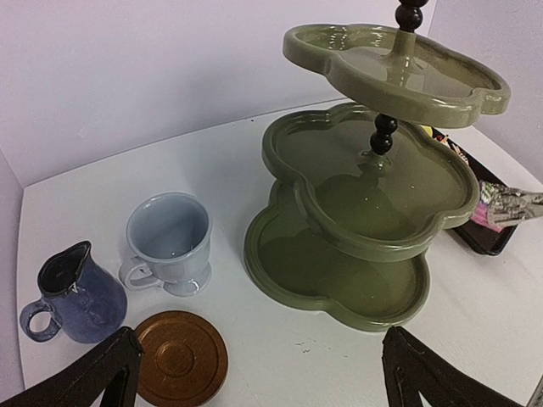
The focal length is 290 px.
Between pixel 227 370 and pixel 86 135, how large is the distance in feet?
1.496

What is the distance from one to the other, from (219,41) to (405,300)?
0.510 metres

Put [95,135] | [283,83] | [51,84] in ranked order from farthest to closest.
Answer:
1. [283,83]
2. [95,135]
3. [51,84]

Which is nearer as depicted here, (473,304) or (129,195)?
(473,304)

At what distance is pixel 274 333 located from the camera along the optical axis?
0.291 meters

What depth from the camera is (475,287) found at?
330 mm

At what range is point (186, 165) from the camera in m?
0.480

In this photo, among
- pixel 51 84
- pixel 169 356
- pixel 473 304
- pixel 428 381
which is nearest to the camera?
pixel 428 381

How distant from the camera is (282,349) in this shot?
27.8cm

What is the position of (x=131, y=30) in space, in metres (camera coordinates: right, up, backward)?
(-0.214, 0.270, -0.380)

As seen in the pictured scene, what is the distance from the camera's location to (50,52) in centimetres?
32.8

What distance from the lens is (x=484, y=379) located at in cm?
23.6

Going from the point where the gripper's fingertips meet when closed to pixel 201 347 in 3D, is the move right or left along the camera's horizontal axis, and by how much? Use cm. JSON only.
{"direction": "left", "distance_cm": 6.4}

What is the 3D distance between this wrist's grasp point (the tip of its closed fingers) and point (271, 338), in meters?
0.218

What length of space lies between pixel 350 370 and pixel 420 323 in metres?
0.111

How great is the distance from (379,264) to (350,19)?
55.3cm

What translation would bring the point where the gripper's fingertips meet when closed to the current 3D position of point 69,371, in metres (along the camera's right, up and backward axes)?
(-0.053, 0.005, 0.036)

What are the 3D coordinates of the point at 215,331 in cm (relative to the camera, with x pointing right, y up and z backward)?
(-5.0, -14.1, -27.9)

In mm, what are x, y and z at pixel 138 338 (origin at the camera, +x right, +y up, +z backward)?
(-132, -149, -263)

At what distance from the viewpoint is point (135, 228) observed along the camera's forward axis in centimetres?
27.1

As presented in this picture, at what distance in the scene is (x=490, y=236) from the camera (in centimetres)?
39.5

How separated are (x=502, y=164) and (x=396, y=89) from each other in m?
0.681

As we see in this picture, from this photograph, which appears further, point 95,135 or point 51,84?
point 95,135

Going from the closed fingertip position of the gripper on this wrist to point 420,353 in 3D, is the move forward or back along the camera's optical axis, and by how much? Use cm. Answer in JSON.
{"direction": "back", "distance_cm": 2.2}

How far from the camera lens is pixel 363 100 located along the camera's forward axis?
157 millimetres

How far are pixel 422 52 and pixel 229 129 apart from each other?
1.295ft
